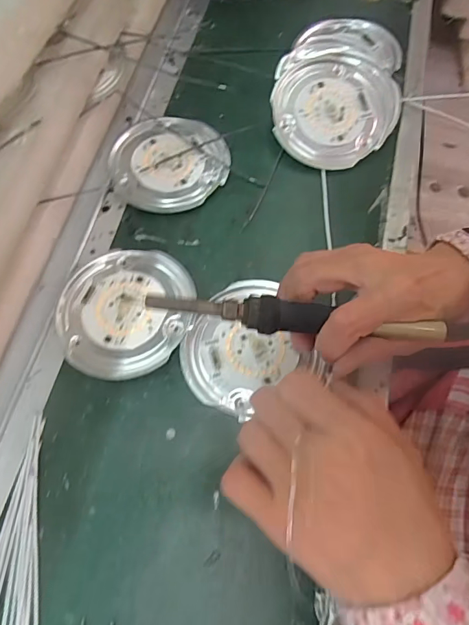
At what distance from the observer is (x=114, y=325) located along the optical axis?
331 mm

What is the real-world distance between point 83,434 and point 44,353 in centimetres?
6.8

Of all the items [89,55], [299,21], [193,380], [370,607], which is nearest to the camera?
[370,607]

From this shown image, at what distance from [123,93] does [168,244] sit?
0.507 ft

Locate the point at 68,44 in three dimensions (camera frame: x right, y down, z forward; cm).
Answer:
(-13.0, -21.0, 34.6)

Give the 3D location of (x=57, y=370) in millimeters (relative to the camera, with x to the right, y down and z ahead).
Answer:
(-129, 42, 321)

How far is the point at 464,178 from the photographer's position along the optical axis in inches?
37.05

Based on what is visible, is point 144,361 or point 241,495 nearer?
point 241,495

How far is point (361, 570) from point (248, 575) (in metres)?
0.102

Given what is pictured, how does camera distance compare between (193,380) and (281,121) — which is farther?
(281,121)

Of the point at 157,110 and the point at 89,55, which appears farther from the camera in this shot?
the point at 157,110

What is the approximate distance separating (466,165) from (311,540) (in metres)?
0.919

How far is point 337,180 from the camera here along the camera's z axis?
393 millimetres

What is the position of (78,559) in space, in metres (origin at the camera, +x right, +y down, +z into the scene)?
(-0.098, 0.154, 0.275)

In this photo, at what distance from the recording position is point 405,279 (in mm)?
246

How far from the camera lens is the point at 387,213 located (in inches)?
14.71

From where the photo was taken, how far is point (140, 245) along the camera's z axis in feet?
1.204

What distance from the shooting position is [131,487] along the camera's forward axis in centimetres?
29.2

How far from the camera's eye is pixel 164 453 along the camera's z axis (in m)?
0.303

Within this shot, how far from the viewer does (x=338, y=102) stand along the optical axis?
15.71 inches

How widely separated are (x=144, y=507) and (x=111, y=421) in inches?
2.43

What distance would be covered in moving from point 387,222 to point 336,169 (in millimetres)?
69

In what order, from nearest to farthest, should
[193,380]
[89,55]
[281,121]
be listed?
1. [193,380]
2. [89,55]
3. [281,121]
